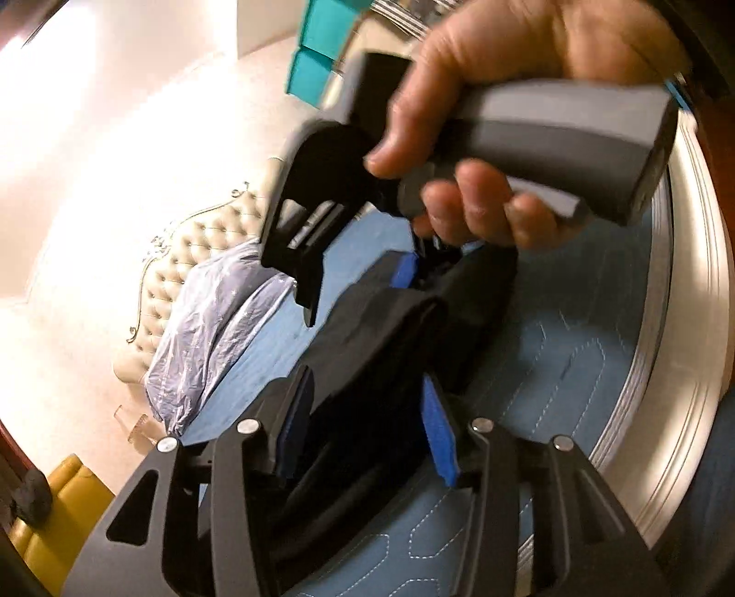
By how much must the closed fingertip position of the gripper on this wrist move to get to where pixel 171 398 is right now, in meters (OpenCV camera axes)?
(-1.108, 0.507, 1.134)

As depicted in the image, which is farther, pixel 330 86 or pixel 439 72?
pixel 330 86

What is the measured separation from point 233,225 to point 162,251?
1.883 ft

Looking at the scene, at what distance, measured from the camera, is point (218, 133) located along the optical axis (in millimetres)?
1662

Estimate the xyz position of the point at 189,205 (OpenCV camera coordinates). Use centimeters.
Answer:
(-125.8, -68.5, 165.0)

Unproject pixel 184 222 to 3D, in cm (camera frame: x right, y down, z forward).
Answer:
(-126.6, -55.9, 162.4)

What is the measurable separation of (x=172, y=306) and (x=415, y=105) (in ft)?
6.727

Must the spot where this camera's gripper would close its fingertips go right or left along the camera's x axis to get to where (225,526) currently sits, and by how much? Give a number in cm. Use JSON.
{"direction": "left", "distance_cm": 2.8}

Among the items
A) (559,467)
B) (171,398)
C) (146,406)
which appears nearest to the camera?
(559,467)

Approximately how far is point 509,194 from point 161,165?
2.413 meters

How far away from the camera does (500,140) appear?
7.2 centimetres

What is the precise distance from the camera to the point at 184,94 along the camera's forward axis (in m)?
1.487

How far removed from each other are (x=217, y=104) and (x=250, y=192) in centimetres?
91.4

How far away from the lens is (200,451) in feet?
0.210

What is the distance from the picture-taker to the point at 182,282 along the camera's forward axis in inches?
64.31

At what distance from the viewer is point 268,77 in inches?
66.59

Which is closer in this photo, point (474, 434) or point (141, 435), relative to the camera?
point (474, 434)

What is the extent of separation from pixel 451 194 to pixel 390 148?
27mm

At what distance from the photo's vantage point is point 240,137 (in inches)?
67.32

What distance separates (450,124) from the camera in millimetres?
88

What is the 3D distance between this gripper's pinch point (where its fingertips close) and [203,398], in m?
1.476

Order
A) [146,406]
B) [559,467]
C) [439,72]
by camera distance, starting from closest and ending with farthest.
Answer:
[559,467] < [439,72] < [146,406]

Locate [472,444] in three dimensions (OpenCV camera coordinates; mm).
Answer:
(28, 38, 66)

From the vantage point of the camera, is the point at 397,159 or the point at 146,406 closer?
the point at 397,159

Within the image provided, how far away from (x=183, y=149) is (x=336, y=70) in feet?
4.190

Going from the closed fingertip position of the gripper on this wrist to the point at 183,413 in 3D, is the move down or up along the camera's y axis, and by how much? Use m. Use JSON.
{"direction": "down", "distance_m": 0.584}

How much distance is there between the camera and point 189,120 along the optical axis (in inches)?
61.85
